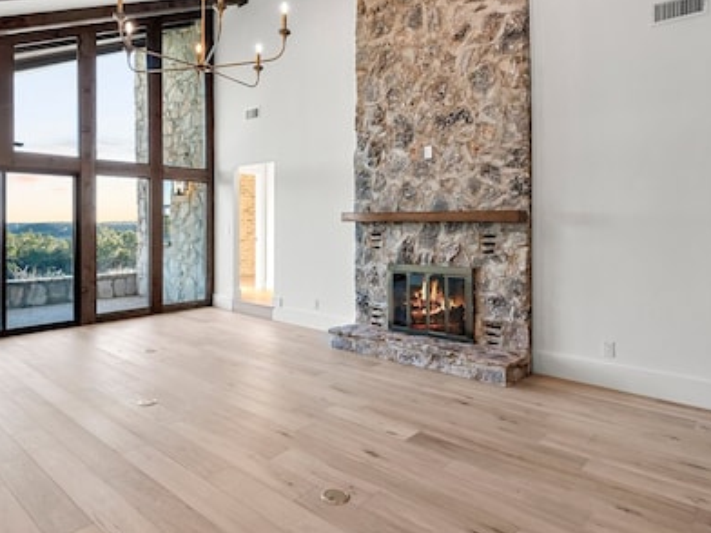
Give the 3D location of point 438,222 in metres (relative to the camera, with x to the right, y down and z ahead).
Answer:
(0.80, -0.46, 5.32)

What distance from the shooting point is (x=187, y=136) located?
25.2 ft

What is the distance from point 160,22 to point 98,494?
6.83 meters

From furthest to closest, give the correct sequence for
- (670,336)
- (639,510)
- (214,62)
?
(214,62)
(670,336)
(639,510)

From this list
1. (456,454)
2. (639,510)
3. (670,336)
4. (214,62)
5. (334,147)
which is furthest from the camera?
(214,62)

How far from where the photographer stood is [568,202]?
4608 mm

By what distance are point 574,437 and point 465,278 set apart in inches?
75.5

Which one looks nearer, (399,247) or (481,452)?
(481,452)

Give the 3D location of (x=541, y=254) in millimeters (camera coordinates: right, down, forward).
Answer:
(1600, -120, 4786)

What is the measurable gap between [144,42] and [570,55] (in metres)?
5.76

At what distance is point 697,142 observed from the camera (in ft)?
13.1

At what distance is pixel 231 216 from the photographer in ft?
25.4

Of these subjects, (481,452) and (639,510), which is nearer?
(639,510)

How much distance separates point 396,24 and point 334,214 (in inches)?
89.2

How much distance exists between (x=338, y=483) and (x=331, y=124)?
179 inches

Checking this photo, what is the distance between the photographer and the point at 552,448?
11.0 ft

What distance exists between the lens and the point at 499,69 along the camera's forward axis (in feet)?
15.8

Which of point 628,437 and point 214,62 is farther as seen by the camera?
point 214,62

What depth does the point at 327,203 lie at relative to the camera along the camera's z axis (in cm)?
645

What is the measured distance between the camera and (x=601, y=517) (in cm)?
264

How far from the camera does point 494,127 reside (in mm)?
4902

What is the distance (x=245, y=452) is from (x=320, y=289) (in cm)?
357

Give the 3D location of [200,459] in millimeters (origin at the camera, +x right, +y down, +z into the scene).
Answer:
(-904, 1105, 3007)
